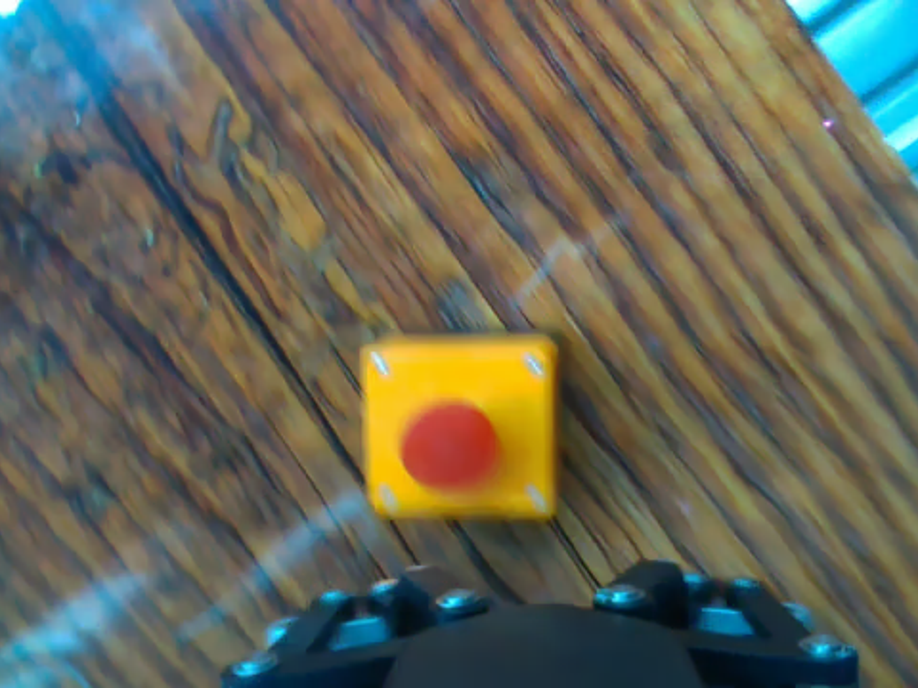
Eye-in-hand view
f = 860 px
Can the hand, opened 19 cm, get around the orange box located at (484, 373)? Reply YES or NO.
YES

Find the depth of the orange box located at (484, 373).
Estimated at 35.4 cm.

